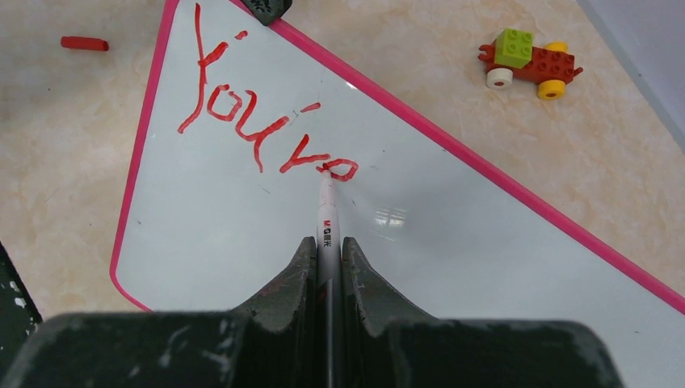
Let me check the distance from the spot at <59, 173> to the spot at <502, 238>. Answer in cm. Leave out the unit. 41.4
Which is closest to the camera between the spot at <5, 116> and the spot at <502, 238>? spot at <502, 238>
What distance is the spot at <547, 229> from the camera at? Answer in cm. Leave out the unit. 16.6
Which sits in front relative to the camera, the spot at <428, 170> or the spot at <529, 38>? spot at <428, 170>
Which is further off, the spot at <59, 173> or the spot at <164, 84>? spot at <59, 173>
